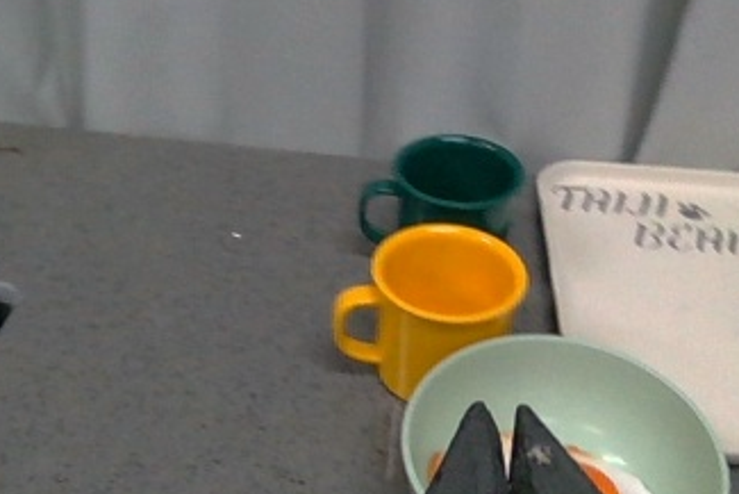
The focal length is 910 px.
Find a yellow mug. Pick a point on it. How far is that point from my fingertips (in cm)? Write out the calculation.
Where the fingertips would meet: at (495, 433), depth ≈ 10.2 cm
Yellow mug: at (446, 290), depth ≈ 48.1 cm
Ahead = object depth - fingertip depth = 48.1 - 10.2 = 37.9 cm
Right of the fingertips ≈ 1.2 cm
Down from the fingertips ≈ -0.7 cm
Distance = √(ahead² + right² + down²) = √(37.9² + 1.2² + (-0.7)²) = 37.9 cm
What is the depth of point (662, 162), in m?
0.651
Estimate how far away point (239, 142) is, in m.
0.675
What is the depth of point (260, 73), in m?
0.637
